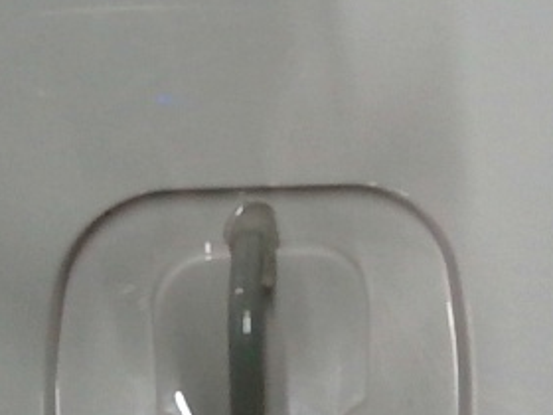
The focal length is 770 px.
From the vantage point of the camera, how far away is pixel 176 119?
8.30 inches

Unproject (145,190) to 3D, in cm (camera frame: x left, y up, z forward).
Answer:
(3.6, 0.4, 21.5)

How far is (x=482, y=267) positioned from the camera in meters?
0.222

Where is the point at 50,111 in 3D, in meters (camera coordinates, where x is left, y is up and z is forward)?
(0.060, 0.026, 0.209)

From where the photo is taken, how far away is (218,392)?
0.213m

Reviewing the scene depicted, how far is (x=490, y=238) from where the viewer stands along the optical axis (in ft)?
0.723

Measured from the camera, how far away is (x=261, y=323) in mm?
180

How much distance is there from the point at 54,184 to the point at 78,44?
0.038 meters

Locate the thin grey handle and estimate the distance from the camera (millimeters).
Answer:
[251, 331], 174 millimeters

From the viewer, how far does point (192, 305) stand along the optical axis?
21.4cm

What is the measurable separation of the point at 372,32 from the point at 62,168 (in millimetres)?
92

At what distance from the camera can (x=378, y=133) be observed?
0.214 metres

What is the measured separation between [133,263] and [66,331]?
2.7 centimetres

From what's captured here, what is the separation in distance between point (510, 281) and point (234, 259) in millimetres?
82

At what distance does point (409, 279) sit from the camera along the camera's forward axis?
0.223 m
